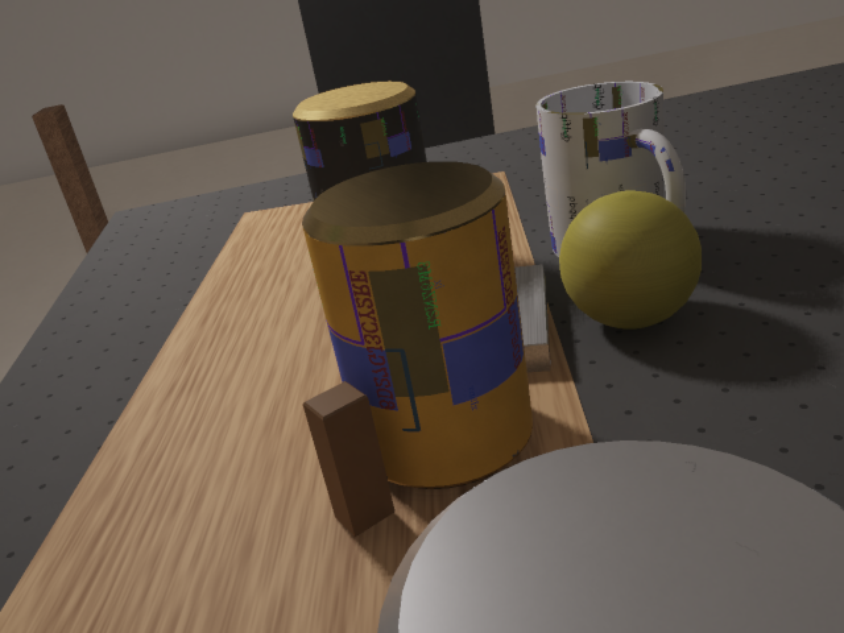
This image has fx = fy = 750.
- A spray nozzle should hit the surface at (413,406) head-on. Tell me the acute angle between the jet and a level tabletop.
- Approximately 0 degrees.
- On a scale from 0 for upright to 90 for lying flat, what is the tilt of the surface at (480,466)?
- Approximately 0 degrees.
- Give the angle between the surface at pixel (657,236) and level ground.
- Approximately 50 degrees.
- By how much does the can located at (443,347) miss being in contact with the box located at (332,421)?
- Approximately 0.006 m.
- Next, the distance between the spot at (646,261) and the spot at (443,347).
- Approximately 0.124 m.
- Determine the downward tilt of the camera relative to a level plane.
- Approximately 27 degrees.
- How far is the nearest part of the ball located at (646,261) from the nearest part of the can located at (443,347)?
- Approximately 0.054 m.
